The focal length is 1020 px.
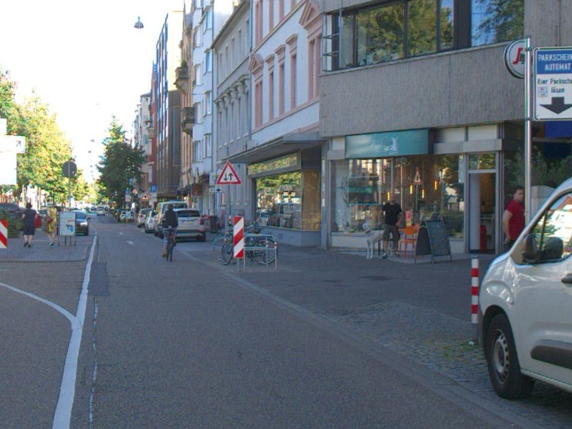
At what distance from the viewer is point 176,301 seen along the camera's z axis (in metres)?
16.5

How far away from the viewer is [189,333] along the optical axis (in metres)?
12.1

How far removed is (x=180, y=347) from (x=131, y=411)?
343 cm

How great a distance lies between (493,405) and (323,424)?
162 centimetres

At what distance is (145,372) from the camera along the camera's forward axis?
9.37 meters

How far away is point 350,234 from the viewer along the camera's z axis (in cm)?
3344

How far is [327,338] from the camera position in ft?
39.4

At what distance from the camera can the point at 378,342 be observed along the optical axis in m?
11.7

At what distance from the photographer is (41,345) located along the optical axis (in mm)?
10941

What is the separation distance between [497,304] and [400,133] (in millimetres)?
22372

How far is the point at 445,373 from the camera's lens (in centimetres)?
958

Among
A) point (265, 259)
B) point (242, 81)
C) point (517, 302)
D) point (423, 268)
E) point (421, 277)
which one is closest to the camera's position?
point (517, 302)

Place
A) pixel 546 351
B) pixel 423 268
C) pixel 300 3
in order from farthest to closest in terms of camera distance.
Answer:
1. pixel 300 3
2. pixel 423 268
3. pixel 546 351

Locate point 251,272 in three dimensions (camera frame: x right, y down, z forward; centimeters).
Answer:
(-81, 131, 2434)

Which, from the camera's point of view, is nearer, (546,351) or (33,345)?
(546,351)

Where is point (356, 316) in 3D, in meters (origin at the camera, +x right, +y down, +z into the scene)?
(0.97, 1.36, 14.41)

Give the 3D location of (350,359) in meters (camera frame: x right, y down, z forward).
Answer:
(0.63, 1.38, 10.27)

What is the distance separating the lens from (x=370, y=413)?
25.4 ft

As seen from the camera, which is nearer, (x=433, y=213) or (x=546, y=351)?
(x=546, y=351)

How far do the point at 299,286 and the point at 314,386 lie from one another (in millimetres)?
11000

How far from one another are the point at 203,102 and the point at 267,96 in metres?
27.0

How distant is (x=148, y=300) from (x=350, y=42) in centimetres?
1985

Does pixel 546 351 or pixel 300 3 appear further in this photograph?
pixel 300 3
